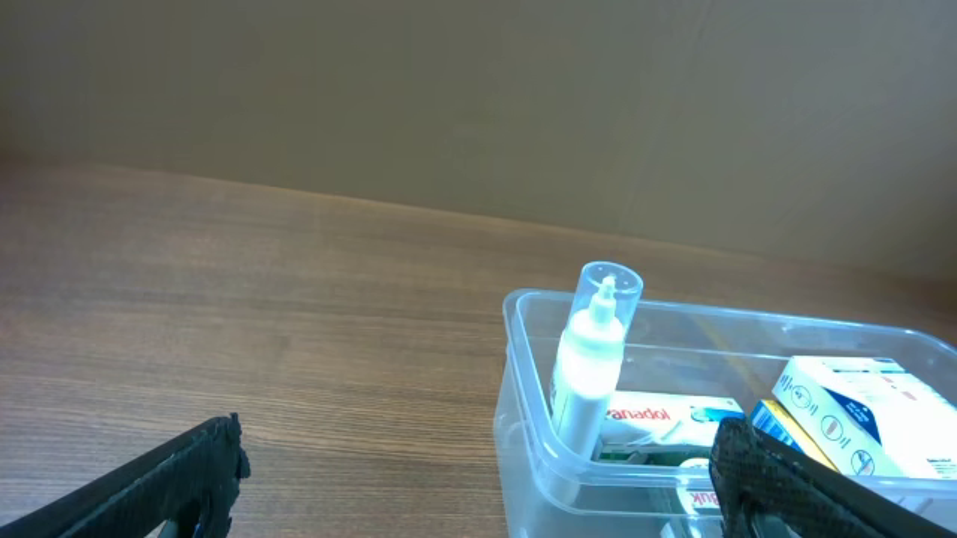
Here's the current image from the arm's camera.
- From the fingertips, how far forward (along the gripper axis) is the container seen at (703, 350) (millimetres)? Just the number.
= 206
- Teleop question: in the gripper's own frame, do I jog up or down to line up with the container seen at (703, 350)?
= down
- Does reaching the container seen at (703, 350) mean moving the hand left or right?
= right
